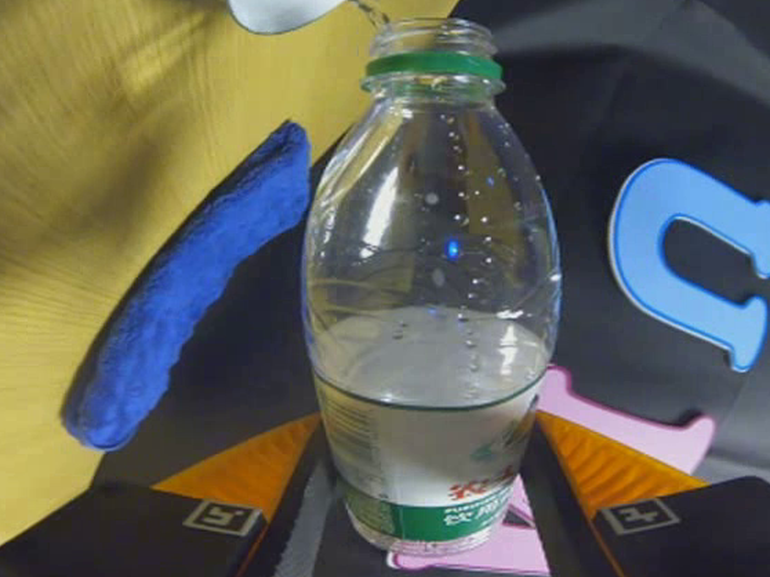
**Check whether the width of the bottle is under 140 millimetres.**
yes

